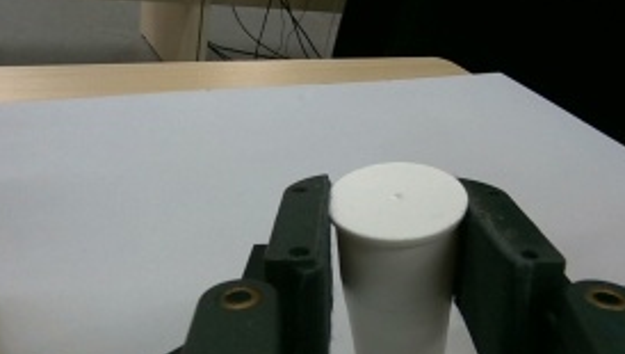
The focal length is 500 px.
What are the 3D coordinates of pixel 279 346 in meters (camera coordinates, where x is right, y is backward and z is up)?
(-0.004, -0.063, -0.021)

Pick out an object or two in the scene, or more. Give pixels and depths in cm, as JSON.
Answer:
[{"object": "tube", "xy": [398, 346], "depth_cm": 9.9}]

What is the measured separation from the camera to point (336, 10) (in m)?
1.886

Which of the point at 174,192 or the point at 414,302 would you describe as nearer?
the point at 414,302

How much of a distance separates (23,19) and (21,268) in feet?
7.347

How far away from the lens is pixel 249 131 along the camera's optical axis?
377 millimetres

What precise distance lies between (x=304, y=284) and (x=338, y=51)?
1538 mm

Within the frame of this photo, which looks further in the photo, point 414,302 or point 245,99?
point 245,99

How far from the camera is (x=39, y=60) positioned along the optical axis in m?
1.840

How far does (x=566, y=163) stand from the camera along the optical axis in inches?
17.89

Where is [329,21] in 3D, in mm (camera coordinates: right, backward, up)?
(71, -1955, 608)

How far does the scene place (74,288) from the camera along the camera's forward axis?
0.746 ft

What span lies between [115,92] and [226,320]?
396 millimetres

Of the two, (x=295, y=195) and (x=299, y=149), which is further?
(x=299, y=149)

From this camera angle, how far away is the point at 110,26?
87.89 inches

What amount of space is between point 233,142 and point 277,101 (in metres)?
0.085

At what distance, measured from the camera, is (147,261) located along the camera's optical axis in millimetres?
250

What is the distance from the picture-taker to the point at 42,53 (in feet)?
6.193
